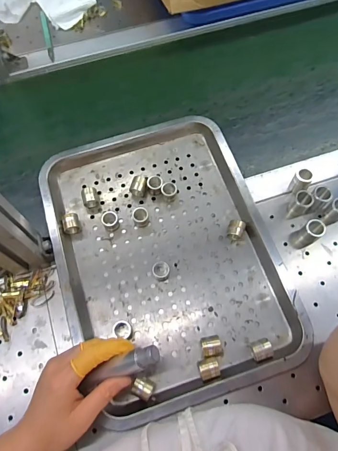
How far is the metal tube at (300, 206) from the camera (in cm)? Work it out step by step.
Endpoints: (309, 192), (287, 219)
True size ≈ 4.4 cm
Size in the image = √((309 − 287)² + (219 − 192)²) = 35 px
Focal length ≈ 330 px
Distance = focal length × true size ÷ size in the image = 330 × 4.4 ÷ 35 = 41.5 cm
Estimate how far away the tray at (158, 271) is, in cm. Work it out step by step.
Endpoints: (123, 133), (214, 398)
True size ≈ 34.3 cm
Size in the image = √((214 − 123)² + (398 − 133)²) = 280 px
Distance = focal length × true size ÷ size in the image = 330 × 34.3 ÷ 280 = 40.4 cm
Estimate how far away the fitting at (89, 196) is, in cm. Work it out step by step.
Endpoints: (90, 186), (90, 209)
True size ≈ 2.9 cm
Size in the image = 209 − 186 = 23 px
Distance = focal length × true size ÷ size in the image = 330 × 2.9 ÷ 23 = 41.6 cm
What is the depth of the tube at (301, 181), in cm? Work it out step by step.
Endpoints: (306, 168), (294, 194)
True size ≈ 3.7 cm
Size in the image = √((306 − 294)² + (194 − 168)²) = 29 px
Distance = focal length × true size ÷ size in the image = 330 × 3.7 ÷ 29 = 42.1 cm
